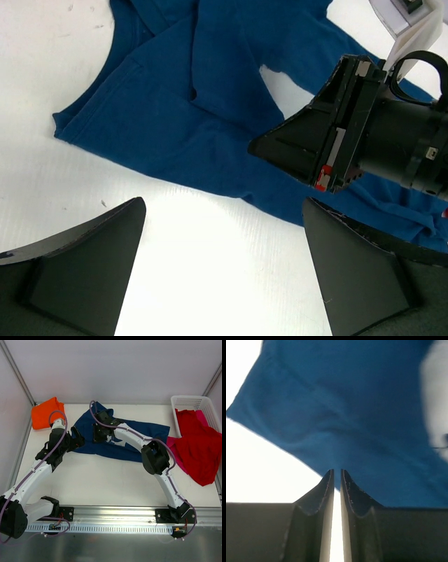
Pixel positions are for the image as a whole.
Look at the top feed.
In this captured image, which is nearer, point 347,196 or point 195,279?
point 195,279

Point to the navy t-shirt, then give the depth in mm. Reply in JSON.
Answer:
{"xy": [175, 126], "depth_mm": 286}

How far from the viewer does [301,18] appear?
373 millimetres

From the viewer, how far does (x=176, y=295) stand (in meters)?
0.280

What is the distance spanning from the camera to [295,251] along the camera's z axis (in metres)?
0.342

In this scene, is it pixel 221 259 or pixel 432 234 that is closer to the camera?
pixel 221 259

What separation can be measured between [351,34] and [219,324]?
0.451m

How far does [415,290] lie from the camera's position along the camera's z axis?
61 mm

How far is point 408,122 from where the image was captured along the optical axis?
0.171 metres

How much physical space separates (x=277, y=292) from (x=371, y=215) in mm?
194

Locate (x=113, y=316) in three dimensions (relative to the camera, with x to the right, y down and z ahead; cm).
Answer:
(-4.5, 5.8, 10.9)

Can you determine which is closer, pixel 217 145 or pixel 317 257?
pixel 317 257

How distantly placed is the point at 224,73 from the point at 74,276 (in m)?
0.281

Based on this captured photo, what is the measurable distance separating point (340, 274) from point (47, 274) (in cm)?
9.5

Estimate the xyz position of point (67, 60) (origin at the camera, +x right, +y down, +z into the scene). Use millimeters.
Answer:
(-147, -104, 253)

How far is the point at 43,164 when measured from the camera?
0.786ft

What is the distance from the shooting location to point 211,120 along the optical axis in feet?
1.006

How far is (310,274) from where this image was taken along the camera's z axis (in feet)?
1.142
